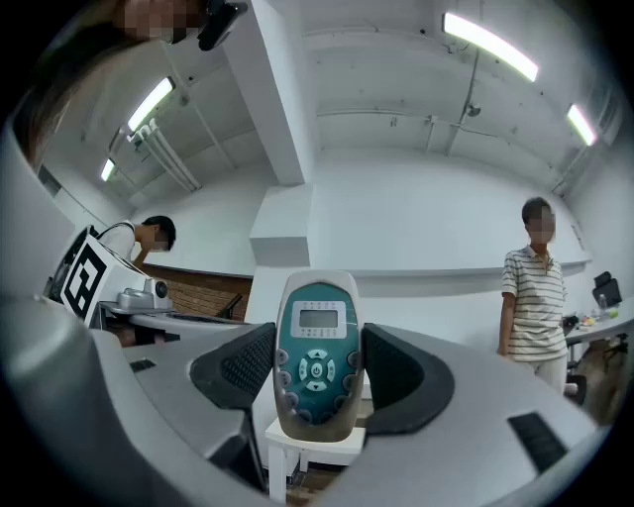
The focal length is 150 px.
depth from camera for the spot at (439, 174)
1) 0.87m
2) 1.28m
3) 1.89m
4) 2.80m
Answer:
2)
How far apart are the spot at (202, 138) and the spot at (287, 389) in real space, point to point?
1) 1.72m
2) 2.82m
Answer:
2)
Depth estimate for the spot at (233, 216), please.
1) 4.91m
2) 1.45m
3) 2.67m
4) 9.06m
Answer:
2)
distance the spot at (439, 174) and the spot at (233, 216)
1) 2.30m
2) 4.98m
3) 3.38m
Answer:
1)
